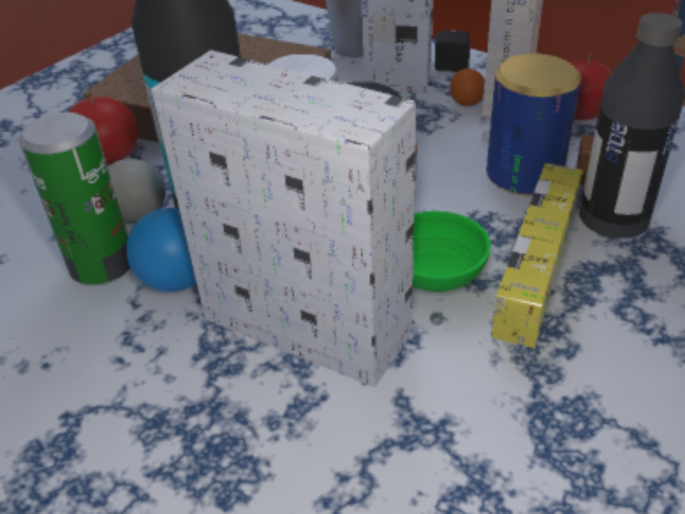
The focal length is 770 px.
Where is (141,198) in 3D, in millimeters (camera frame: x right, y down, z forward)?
(-171, -50, 670)

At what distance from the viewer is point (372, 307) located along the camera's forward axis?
49.2cm

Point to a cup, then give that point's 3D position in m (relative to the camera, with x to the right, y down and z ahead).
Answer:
(344, 0), at (0.003, -0.293, 0.890)

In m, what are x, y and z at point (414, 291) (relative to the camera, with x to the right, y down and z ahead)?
(0.059, 0.028, 0.619)

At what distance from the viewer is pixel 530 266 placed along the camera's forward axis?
1.863ft

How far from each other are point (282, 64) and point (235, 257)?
6.42 inches

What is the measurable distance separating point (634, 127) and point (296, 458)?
1.176ft

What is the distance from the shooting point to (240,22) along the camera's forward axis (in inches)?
40.62

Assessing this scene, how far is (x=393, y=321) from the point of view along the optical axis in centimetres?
53.6

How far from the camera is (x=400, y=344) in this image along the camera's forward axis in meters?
0.565

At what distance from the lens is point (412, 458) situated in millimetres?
497

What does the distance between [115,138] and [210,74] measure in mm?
289

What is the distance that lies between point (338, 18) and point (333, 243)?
51.2cm

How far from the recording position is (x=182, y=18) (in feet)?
1.824

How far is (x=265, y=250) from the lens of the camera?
0.515m
